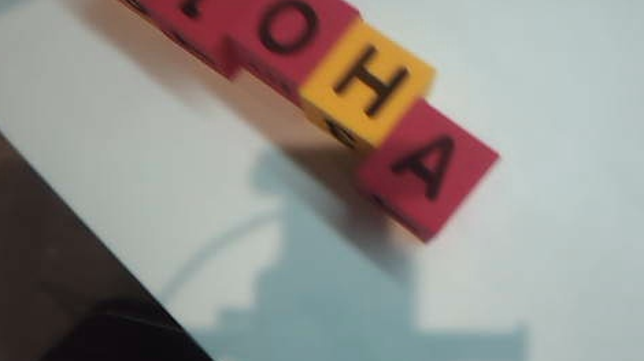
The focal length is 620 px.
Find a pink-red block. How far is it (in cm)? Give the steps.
Pixel: (295, 22)
Opposite edges: (250, 5), (323, 54)
Size in pixels = sqrt((323 - 250)^2 + (54 - 5)^2) = 88 px
Physical size ≈ 4.6 cm
Depth = focal length * physical size / size in pixels = 620 * 4.6 / 88 = 32.4 cm
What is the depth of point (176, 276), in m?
0.347
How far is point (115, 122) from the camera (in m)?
0.366
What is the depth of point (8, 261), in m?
1.164
